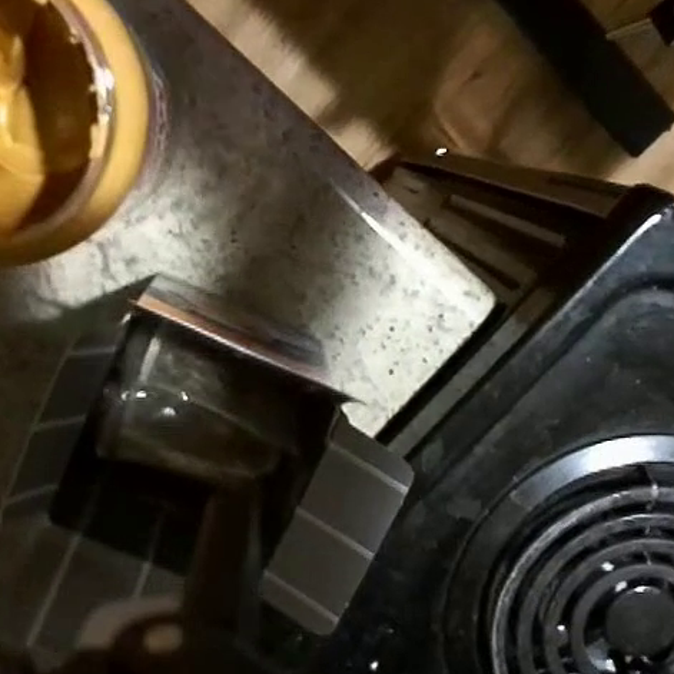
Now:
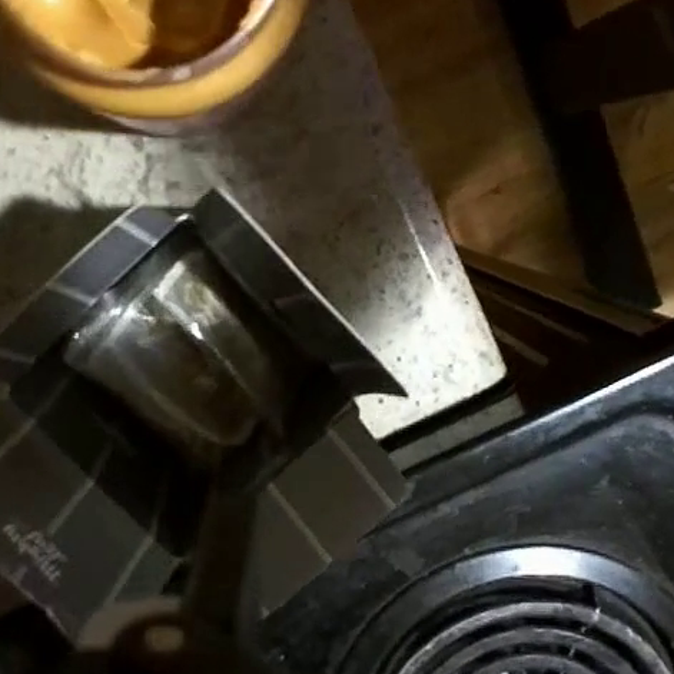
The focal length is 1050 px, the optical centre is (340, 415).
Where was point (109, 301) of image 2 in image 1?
[110, 393]
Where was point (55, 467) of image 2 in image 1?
[111, 565]
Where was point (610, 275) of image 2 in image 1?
[615, 111]
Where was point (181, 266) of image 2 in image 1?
[156, 342]
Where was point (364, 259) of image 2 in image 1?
[324, 255]
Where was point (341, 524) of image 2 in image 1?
[366, 517]
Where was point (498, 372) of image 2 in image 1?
[487, 303]
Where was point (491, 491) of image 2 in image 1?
[515, 419]
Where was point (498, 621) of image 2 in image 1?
[567, 530]
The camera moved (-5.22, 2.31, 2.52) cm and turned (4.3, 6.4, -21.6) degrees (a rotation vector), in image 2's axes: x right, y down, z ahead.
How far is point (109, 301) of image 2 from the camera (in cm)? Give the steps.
In image 1: (110, 393)
Lens distortion: small
With the camera's turn undone = (110, 393) rotated by (-4.3, -6.4, 21.6) degrees = (-3, 363)
Disparity in x = -3 - 109 = -112 px
Pixels from centre = -3 - 340 = -343 px
Depth = (focal length × move right - pixels from centre × move ahead) / disparity = (1050 × (-5.22) - (-343) × 2.52) / (-112) = (-5481 - (-864.36)) / (-112) = -4616.64 / (-112) = 41.2 cm
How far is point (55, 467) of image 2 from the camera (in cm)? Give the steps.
In image 1: (111, 565)
Lens distortion: small
With the camera's turn undone = (111, 565) rotated by (-4.3, -6.4, 21.6) degrees = (-73, 529)
Disparity in x = -73 - 55 = -128 px
Pixels from centre = -73 - 340 = -413 px
Depth = (focal length × move right - pixels from centre × move ahead) / disparity = (1050 × (-5.22) - (-413) × 2.52) / (-128) = (-5481 - (-1040.76)) / (-128) = -4440.24 / (-128) = 34.7 cm
